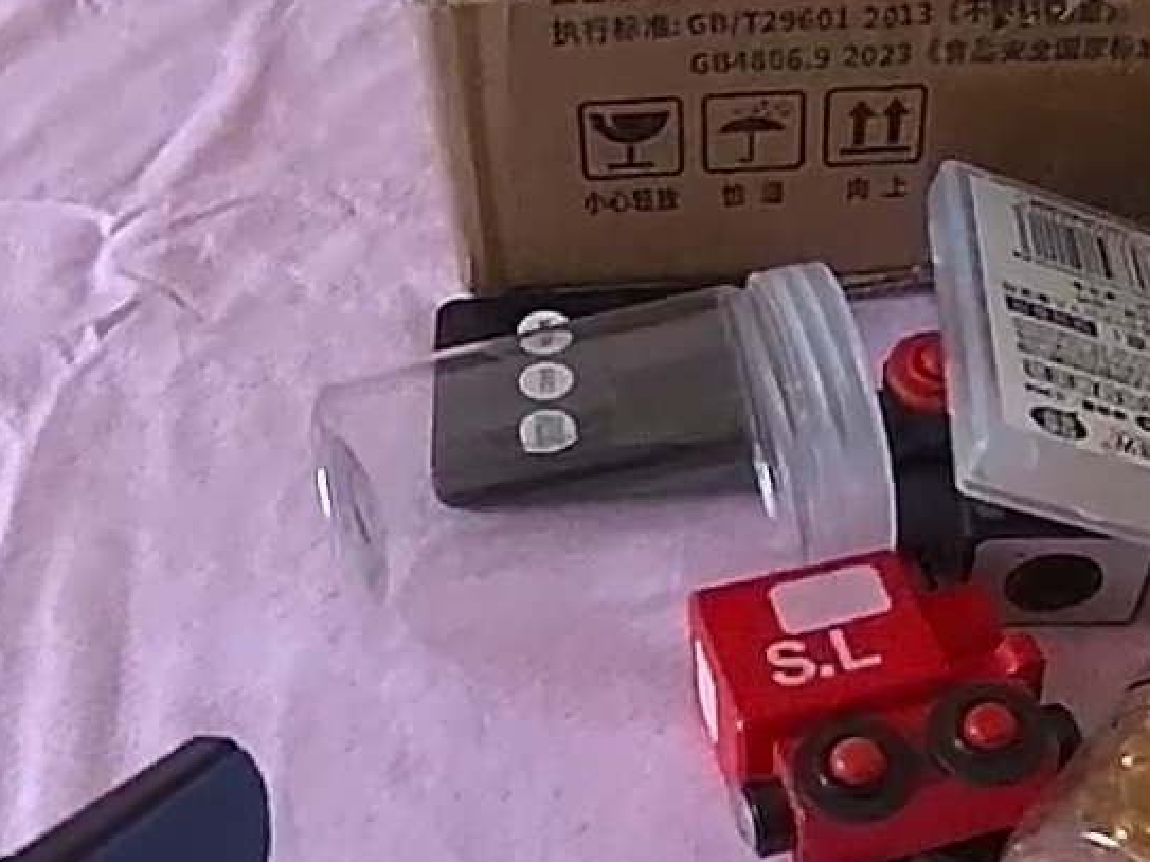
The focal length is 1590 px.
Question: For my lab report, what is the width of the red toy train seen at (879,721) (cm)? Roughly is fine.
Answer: I'd put it at 5cm.

